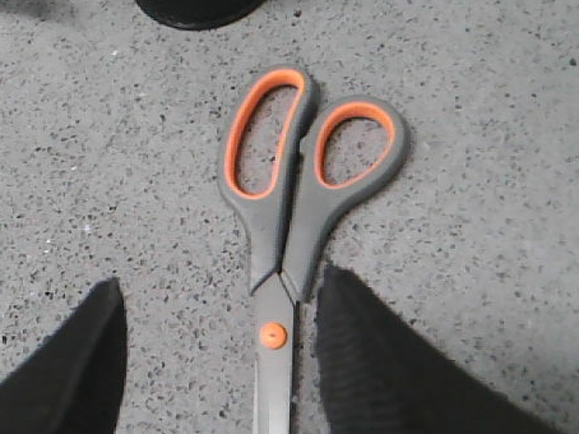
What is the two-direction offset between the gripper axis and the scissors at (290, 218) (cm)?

Right 2.8 cm, then down 4.6 cm.

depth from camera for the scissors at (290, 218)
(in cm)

Around 25.8 cm.

